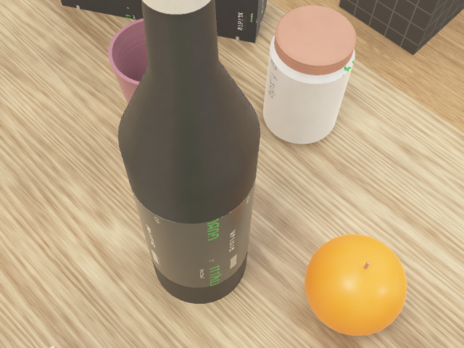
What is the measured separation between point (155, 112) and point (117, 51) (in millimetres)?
216

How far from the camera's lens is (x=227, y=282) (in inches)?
16.49

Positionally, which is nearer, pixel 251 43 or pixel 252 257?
pixel 252 257

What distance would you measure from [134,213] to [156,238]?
13.5 centimetres

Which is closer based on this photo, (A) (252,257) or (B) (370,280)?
(B) (370,280)

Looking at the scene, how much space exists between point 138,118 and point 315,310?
0.21 metres

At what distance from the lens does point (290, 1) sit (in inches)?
66.67

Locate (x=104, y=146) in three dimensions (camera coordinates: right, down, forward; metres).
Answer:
(-0.117, -0.026, 0.514)

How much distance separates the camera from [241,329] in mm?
433

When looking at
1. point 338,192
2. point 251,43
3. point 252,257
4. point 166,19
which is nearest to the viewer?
point 166,19

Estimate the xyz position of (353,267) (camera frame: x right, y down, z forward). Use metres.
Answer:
(0.084, 0.064, 0.388)

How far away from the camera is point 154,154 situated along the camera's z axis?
0.27 meters

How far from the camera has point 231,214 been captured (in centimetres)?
31.9

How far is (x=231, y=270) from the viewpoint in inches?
15.89

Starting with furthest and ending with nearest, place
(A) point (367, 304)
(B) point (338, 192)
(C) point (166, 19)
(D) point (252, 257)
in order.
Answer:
(B) point (338, 192) → (D) point (252, 257) → (A) point (367, 304) → (C) point (166, 19)

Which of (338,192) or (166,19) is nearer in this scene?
(166,19)

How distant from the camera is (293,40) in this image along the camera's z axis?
0.43 m

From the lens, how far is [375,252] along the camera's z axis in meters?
0.40

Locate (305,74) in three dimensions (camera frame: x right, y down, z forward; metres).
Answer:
(0.057, -0.077, 0.436)

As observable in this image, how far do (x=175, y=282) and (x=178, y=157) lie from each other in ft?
0.54

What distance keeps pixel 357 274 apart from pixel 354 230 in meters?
0.10

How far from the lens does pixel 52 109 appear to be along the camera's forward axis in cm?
53.4

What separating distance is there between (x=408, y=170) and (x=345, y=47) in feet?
0.46
